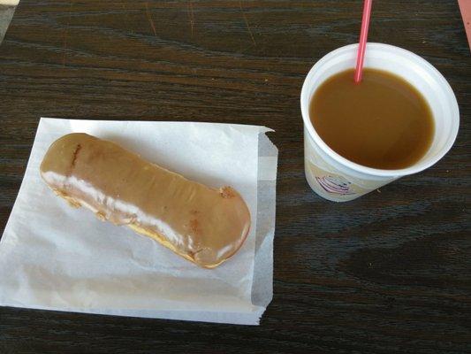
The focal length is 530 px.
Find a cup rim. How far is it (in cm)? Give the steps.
Position in the image: (360, 166)
Opposite edges: (300, 96), (456, 129)
Apparent span = √((456 − 300)² + (129 − 96)²) = 159 px
Actual span ≈ 8.9 cm
Distance from the camera = focal length × actual span ÷ apparent span = 530 × 8.9 ÷ 159 = 29.7 cm
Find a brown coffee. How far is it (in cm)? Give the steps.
Position in the image: (373, 119)
Opposite edges: (312, 98), (432, 139)
Apparent span = √((432 − 312)² + (139 − 98)²) = 127 px
Actual span ≈ 7.9 cm
Distance from the camera = focal length × actual span ÷ apparent span = 530 × 7.9 ÷ 127 = 33.0 cm
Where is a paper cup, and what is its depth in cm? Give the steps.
Position in the image: (360, 176)
Opposite edges: (309, 183), (431, 66)
Apparent span = √((431 − 309)² + (183 − 66)²) = 169 px
Actual span ≈ 10.3 cm
Distance from the camera = focal length × actual span ÷ apparent span = 530 × 10.3 ÷ 169 = 32.3 cm
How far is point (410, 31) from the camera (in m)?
0.43
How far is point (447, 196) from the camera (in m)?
0.37
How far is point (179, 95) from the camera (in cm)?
41.3
